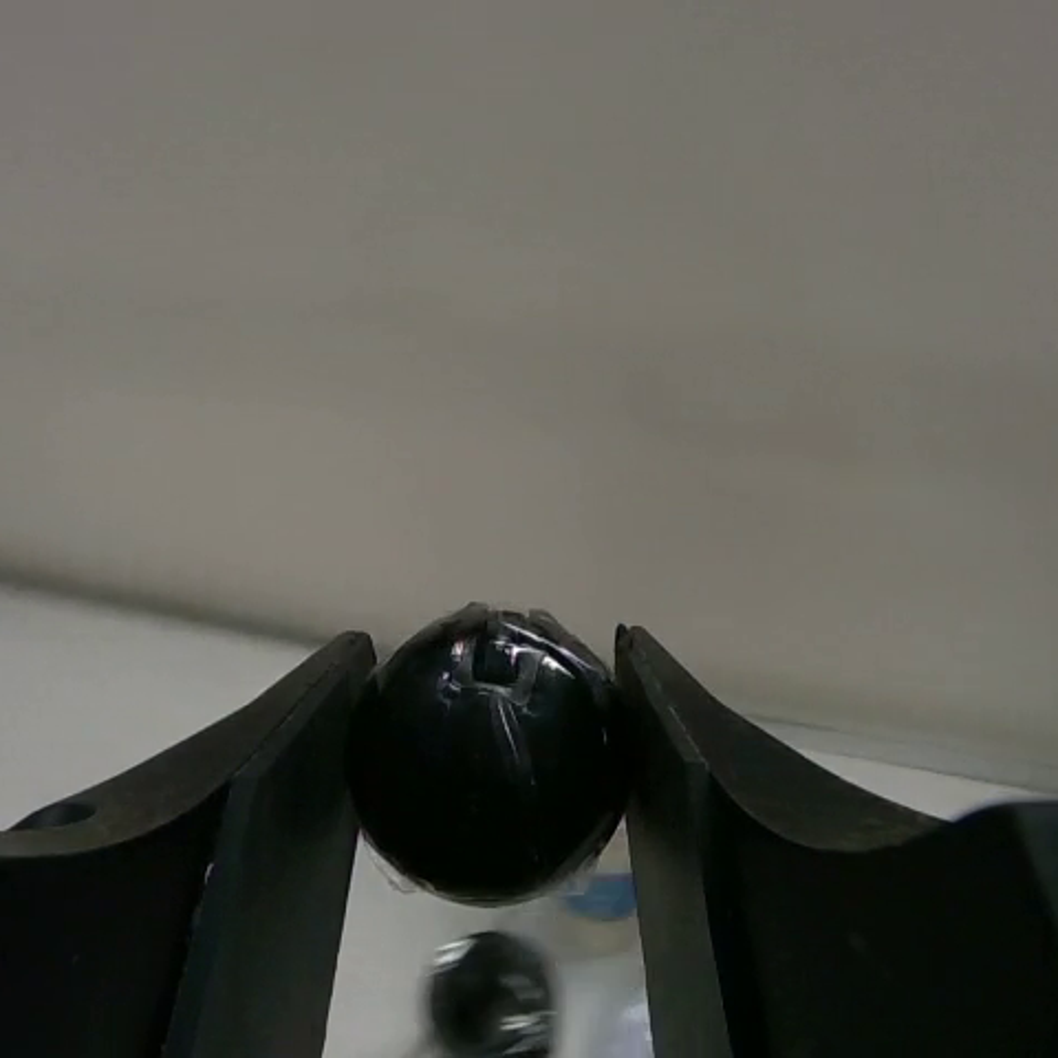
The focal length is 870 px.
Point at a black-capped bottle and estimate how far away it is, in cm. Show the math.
Pixel: (486, 761)
Endpoints: (473, 606), (498, 905)
Size in pixels = √((498 − 473)² + (905 − 606)²) = 300 px
True size ≈ 4.4 cm
Depth = focal length × true size ÷ size in pixels = 870 × 4.4 ÷ 300 = 12.8 cm
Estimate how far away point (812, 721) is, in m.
0.651
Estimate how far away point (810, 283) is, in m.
0.458
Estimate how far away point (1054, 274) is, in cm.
42.9
